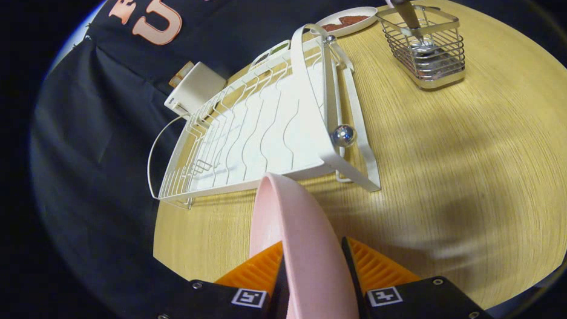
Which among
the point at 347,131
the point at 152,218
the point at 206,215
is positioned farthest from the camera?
the point at 152,218

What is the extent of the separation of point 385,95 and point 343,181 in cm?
13.7

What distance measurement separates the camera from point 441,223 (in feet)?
0.378

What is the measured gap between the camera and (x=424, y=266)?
0.348 ft

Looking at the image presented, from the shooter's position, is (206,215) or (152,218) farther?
(152,218)

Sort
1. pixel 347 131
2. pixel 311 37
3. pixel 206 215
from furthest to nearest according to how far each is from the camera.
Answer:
pixel 311 37
pixel 206 215
pixel 347 131

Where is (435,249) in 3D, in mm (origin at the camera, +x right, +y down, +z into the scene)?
(118, 84, 108)

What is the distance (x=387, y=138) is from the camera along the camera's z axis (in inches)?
7.30

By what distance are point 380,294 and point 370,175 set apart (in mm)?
140

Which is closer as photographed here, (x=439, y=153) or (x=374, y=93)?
(x=439, y=153)

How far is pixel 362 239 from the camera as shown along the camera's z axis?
0.509 ft

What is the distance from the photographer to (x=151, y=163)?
854 mm

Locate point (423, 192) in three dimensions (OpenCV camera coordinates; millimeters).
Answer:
(119, 34, 137)

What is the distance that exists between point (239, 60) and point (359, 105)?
2.202 ft

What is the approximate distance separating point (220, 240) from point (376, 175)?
10.11 inches

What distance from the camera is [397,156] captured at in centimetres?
16.9

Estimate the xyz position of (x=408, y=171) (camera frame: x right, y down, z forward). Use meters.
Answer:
(0.114, 0.012, 0.156)

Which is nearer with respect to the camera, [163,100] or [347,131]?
[347,131]

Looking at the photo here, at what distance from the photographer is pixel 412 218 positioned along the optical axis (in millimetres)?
134

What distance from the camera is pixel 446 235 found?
4.23 inches

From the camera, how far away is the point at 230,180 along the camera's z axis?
332 mm

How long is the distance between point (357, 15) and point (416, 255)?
1.982ft

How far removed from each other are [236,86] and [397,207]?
355 mm
